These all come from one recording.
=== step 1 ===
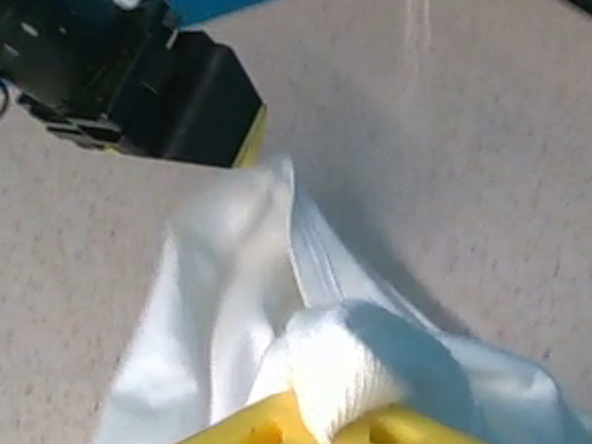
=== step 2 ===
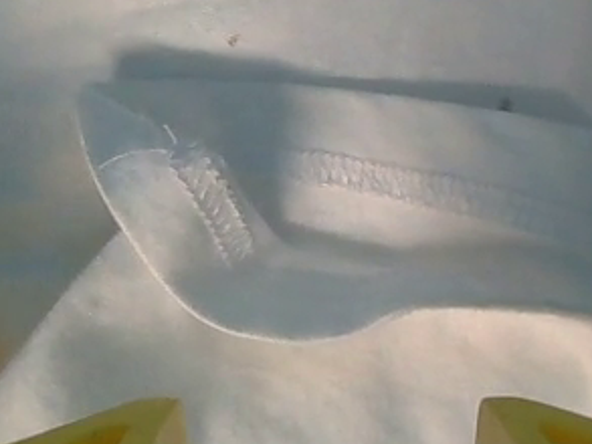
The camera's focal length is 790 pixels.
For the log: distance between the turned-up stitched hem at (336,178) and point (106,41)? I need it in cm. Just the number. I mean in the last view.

6.2

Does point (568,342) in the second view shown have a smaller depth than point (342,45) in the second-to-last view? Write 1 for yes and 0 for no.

1

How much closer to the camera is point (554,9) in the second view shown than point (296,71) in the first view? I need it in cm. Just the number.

49.6

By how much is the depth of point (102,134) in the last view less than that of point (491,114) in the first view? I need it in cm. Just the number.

41.3

